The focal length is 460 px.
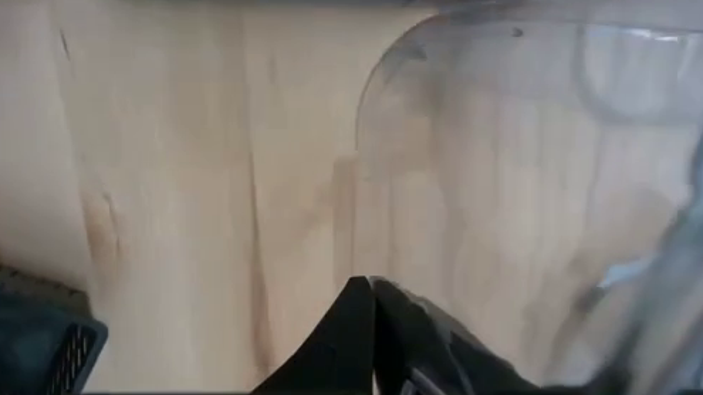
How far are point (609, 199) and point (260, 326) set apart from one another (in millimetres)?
270

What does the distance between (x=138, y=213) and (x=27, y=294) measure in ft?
0.212

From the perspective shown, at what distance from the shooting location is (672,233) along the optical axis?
37.0 cm

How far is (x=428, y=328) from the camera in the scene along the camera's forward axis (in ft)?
0.258

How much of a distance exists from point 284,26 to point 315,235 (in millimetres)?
122

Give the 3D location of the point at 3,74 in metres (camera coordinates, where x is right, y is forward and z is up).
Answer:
(-0.162, 0.210, 0.057)

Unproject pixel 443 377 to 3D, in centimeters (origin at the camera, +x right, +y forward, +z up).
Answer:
(1.3, 6.3, -2.5)

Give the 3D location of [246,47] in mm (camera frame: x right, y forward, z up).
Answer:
(-56, 246, 79)

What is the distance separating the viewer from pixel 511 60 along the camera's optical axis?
303 millimetres

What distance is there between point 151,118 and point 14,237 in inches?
3.62

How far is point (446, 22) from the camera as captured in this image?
0.286 metres

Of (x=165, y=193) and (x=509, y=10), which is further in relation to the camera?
(x=509, y=10)

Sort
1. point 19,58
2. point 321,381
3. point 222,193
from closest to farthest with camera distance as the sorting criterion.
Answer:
point 321,381 → point 19,58 → point 222,193

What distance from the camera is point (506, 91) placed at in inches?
12.06

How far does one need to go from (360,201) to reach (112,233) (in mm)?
143

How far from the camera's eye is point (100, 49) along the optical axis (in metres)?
0.221

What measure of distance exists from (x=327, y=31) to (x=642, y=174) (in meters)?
0.260

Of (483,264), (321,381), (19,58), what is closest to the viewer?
(321,381)

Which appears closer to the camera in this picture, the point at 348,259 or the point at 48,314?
the point at 48,314

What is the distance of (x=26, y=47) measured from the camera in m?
0.210

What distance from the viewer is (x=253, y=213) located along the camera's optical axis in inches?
10.60

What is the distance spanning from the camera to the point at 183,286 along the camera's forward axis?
26.5 centimetres
